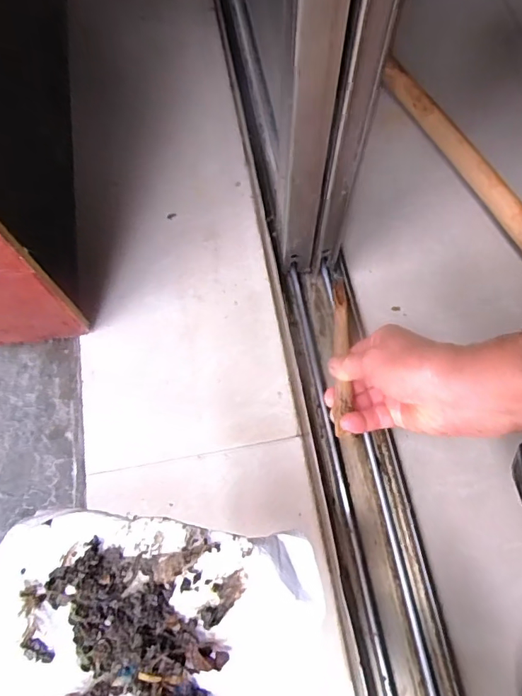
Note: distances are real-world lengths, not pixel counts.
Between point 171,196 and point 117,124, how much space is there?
0.441 feet

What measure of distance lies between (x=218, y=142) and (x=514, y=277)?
371 mm

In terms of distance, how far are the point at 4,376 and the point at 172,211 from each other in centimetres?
25.0

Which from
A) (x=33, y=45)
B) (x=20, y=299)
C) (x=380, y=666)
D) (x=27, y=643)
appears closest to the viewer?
(x=27, y=643)

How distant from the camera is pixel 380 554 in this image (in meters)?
0.372

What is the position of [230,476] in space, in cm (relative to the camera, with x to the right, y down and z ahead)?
(-2.8, 11.5, 41.7)

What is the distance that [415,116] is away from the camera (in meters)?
0.544

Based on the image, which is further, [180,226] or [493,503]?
[180,226]

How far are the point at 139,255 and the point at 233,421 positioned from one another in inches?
8.37

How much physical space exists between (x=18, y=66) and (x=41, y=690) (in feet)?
2.489

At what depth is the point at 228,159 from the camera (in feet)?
1.824

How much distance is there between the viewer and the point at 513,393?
0.274 m

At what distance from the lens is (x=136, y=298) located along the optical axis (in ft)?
1.596

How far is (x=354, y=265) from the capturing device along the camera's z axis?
1.607 ft

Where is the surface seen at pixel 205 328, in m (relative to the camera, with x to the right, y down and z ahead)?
(-0.057, -0.020, 0.475)

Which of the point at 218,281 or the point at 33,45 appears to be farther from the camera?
the point at 33,45

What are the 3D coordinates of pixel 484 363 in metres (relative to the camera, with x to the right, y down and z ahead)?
(0.134, 0.010, 0.279)

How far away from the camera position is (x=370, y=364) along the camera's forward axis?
325 mm

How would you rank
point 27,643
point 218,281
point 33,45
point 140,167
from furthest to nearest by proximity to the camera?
point 33,45, point 140,167, point 218,281, point 27,643

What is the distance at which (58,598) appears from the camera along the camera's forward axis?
0.179 meters

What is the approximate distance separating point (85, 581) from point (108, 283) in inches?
14.58

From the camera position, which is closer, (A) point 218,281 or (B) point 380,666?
(B) point 380,666

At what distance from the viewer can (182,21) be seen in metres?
0.642
